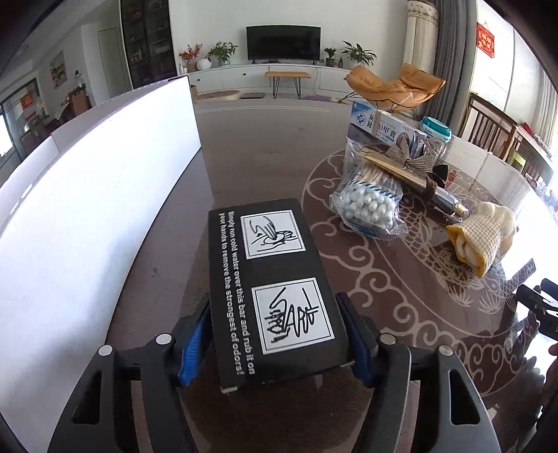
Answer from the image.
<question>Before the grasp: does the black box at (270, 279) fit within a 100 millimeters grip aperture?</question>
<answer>Yes.</answer>
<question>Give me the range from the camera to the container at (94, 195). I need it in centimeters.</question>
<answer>It's 9.7 centimeters away.</answer>
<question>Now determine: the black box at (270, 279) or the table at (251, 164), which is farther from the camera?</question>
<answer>The table.</answer>
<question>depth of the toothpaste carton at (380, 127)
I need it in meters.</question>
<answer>I'd say 0.248 meters.</answer>
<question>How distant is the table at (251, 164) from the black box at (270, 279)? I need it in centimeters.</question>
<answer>They're about 15.9 centimeters apart.</answer>
